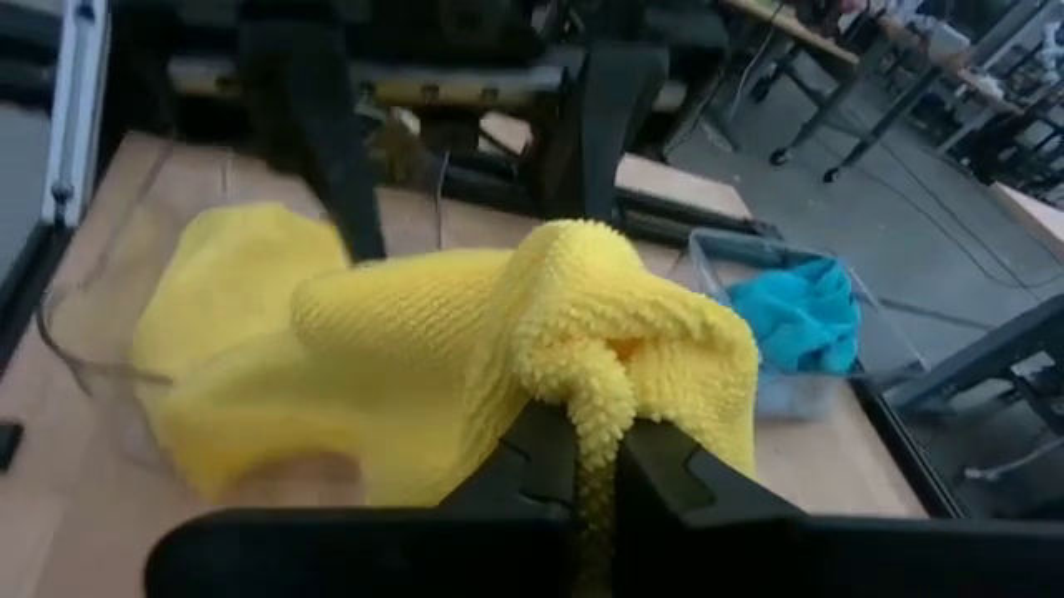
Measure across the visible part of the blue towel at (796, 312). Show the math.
True size ≈ 10.0 cm
Opposite edges: (785, 272), (814, 370)
Apparent size = sqrt((814 - 785)^2 + (370 - 272)^2) = 102 px
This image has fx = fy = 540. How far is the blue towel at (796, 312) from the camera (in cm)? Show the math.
Depth = focal length * true size / apparent size = 540 * 10.0 / 102 = 52.9 cm
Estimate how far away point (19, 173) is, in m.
0.348
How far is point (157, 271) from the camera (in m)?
0.345
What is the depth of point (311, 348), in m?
0.108
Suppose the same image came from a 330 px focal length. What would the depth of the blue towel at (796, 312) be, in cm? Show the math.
Depth = focal length * true size / apparent size = 330 * 10.0 / 102 = 32.4 cm
